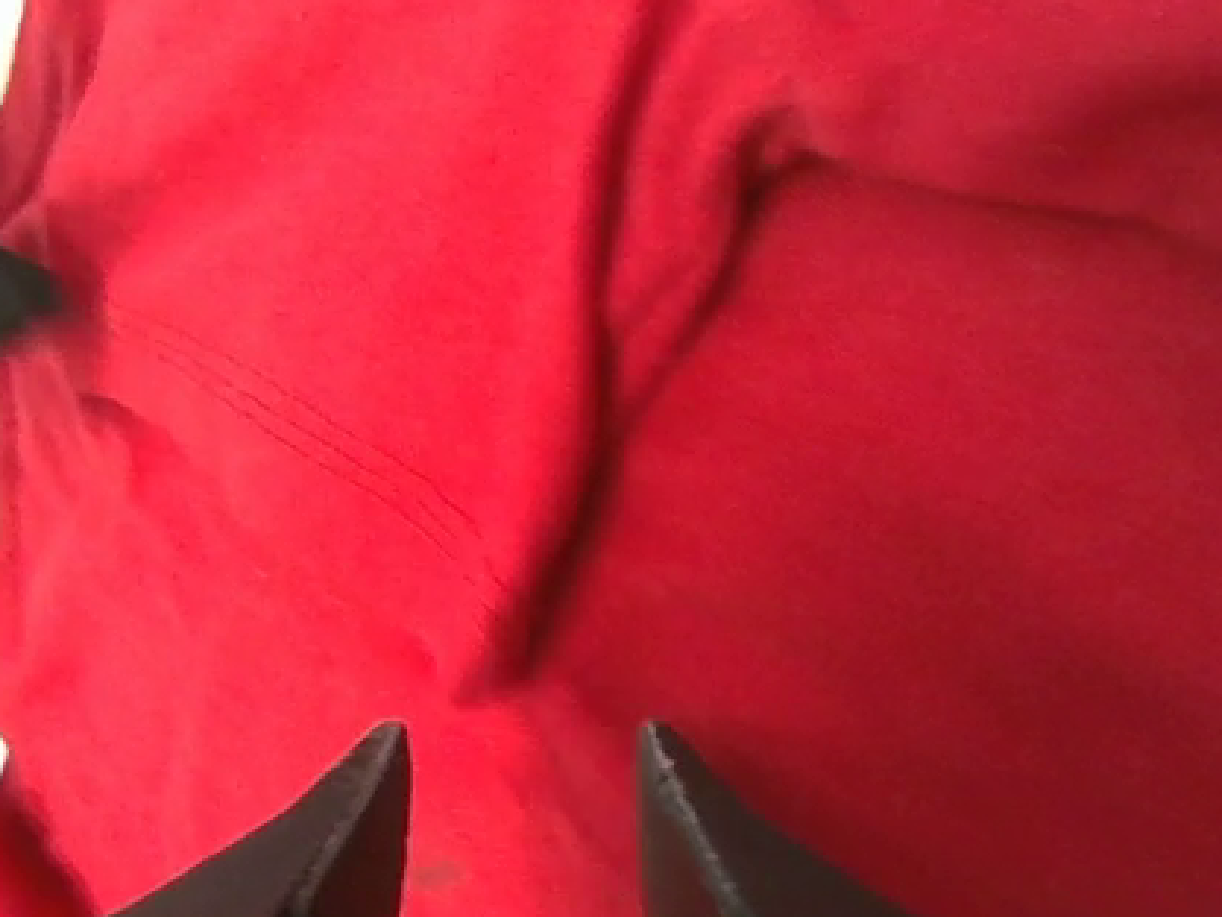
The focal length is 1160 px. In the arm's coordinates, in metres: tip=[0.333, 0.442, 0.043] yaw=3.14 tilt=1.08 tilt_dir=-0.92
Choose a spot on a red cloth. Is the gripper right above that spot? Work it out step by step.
Red cloth: at (1000, 470)
Where the gripper would land: (623, 727)
Error right in the picture ≈ 0.055 m
Error up in the picture ≈ 0.035 m
Picture right, in the arm's axes = (cos(yaw), sin(yaw)) = (cos(3.14), sin(3.14)) = (-1.000, 0.002)
Picture up, in the arm's axes = (-sin(yaw), cos(yaw)) = (-0.002, -1.000)
Move = error right · picture right + error up · picture up = 0.055 · (-1.000, 0.002) + 0.035 · (-0.002, -1.000) = (-0.055, -0.035) m
Goal = tip + move = (0.333, 0.442) + (-0.055, -0.035) = (0.278, 0.407) m
Distance to move = √((-0.055)² + (-0.035)²) = 0.065 m
Lined up (within 0.02 m)? 0.065 ≥ 0.02, so no
